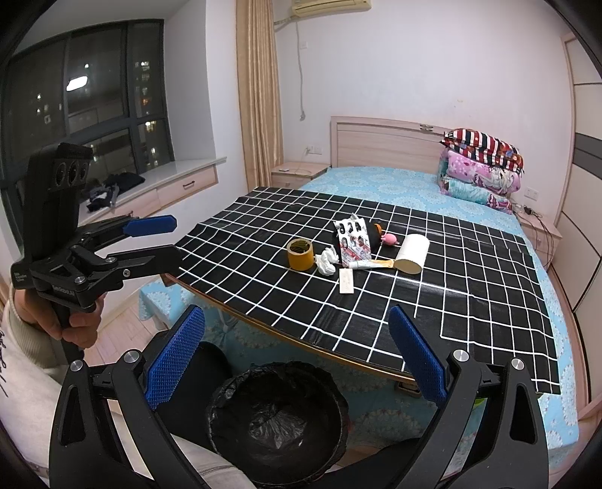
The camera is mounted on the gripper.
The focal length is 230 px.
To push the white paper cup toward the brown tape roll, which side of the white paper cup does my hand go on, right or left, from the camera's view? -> right
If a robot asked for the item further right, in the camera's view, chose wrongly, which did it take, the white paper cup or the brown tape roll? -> the brown tape roll
